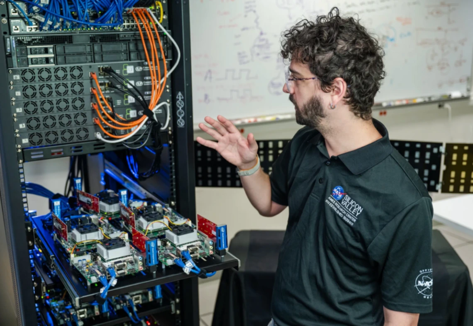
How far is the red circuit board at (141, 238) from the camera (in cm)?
149.9
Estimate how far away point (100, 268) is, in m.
1.41
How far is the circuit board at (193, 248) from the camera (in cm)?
149.6
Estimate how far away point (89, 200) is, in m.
1.83
